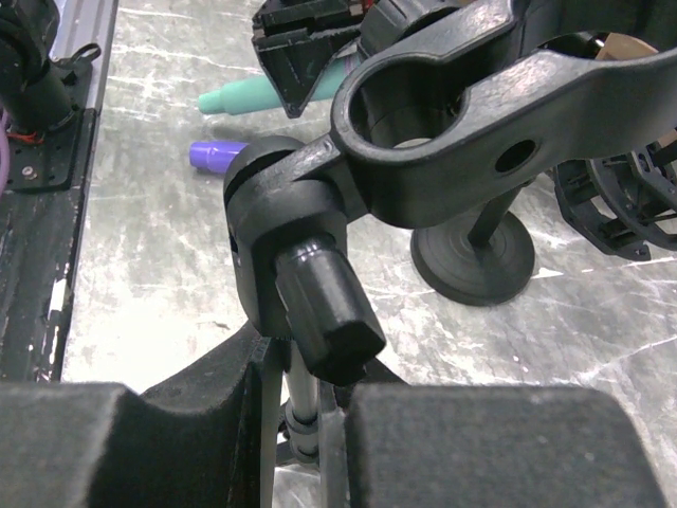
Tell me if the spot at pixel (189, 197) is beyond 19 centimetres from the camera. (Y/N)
Y

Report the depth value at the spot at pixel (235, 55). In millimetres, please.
It's about 564 millimetres away.

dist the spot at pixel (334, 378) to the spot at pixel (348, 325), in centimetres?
roughly 1 centimetre

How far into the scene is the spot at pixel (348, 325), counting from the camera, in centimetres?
Close to 6 centimetres.

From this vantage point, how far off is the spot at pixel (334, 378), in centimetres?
It's roughly 7 centimetres from the lens.

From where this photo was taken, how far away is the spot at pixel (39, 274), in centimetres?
Roughly 39 centimetres.

